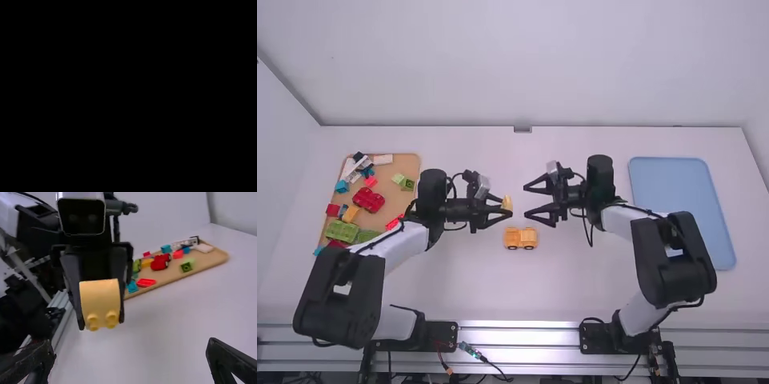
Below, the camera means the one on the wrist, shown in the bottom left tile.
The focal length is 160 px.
the yellow block at pixel (99,296) width estimate: 30 mm
depth at the yellow block at pixel (99,296): 122 mm
